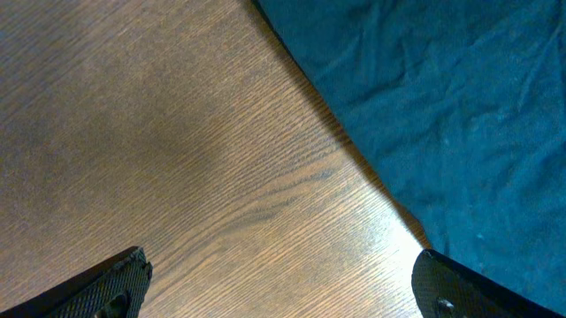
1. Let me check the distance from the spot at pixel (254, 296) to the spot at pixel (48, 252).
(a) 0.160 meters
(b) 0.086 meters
a
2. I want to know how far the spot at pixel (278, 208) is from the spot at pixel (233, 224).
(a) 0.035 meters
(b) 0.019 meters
a
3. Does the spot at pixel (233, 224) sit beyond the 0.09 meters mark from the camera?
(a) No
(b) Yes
b
